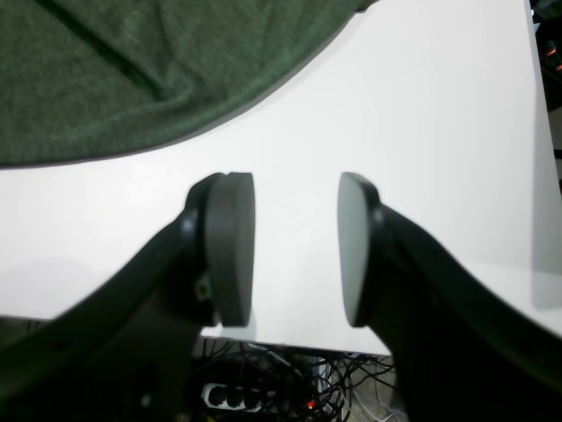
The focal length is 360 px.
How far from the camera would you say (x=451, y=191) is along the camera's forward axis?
295mm

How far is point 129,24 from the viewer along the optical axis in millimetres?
202

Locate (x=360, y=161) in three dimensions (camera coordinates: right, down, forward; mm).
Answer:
(59, -36, 263)

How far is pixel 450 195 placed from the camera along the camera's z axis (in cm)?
29.3

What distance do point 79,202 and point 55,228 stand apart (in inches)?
0.58

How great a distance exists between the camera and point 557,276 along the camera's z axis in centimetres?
32.1

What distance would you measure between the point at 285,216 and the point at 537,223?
268 millimetres

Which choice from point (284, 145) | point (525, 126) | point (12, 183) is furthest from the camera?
point (525, 126)

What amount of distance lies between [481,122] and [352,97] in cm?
15.2

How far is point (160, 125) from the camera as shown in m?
0.197

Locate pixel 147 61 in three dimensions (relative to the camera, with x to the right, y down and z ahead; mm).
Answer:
(-69, -78, 199)

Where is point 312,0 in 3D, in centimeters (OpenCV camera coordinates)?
(2.4, -15.6, 27.2)

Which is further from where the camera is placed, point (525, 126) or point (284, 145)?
point (525, 126)

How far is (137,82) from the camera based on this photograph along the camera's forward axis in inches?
7.77

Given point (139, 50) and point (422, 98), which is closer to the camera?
point (139, 50)

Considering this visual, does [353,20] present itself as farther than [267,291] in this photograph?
Yes

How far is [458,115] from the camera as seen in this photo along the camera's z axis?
326 millimetres

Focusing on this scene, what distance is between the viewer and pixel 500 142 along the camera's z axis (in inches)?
13.38

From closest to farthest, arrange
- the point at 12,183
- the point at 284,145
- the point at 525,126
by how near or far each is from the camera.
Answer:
1. the point at 12,183
2. the point at 284,145
3. the point at 525,126

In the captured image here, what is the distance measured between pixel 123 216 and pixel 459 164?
269mm

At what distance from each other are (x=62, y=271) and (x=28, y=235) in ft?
0.066

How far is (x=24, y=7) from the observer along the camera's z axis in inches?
7.08

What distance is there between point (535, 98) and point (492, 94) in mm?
79
